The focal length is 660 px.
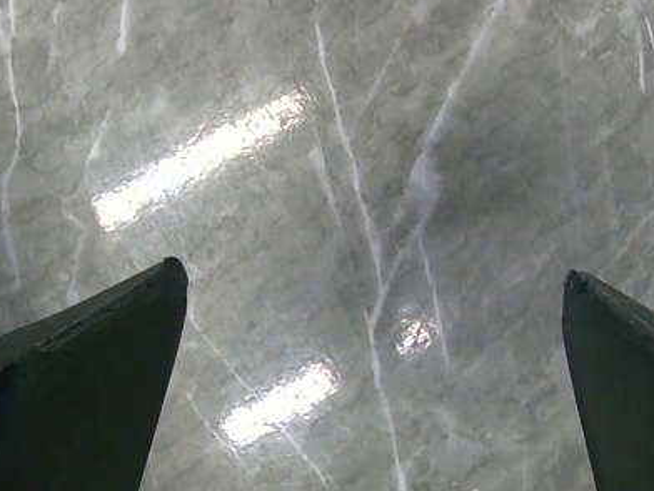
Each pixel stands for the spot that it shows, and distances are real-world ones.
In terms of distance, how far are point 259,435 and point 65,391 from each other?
0.193 metres

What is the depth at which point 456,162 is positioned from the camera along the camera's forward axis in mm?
265

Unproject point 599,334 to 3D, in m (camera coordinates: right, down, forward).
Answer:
(0.051, 0.017, 0.119)

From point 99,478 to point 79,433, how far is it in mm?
12

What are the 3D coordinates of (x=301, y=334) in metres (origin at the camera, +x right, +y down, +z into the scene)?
(-0.010, 0.037, 0.279)

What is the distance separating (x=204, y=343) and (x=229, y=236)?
0.046 meters

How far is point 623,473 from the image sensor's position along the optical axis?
0.106 m

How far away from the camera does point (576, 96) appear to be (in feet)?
0.850

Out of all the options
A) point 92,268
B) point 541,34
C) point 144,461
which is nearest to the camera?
point 144,461

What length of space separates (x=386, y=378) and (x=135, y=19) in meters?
0.179

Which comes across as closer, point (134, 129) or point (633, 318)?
point (633, 318)

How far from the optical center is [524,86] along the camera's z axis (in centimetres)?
25.9

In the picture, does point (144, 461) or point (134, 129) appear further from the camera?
point (134, 129)

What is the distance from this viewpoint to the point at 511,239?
0.269m

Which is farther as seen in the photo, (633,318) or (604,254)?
(604,254)

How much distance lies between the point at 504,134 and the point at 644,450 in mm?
185

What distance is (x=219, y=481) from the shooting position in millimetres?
291

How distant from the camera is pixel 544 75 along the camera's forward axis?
0.848 ft

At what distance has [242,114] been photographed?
0.874 feet

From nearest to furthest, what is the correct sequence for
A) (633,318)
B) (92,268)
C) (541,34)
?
(633,318) < (541,34) < (92,268)

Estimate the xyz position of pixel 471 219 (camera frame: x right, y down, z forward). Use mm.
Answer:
(61, -11, 269)

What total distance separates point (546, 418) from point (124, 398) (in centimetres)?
21.1

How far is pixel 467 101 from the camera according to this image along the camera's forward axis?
0.261m
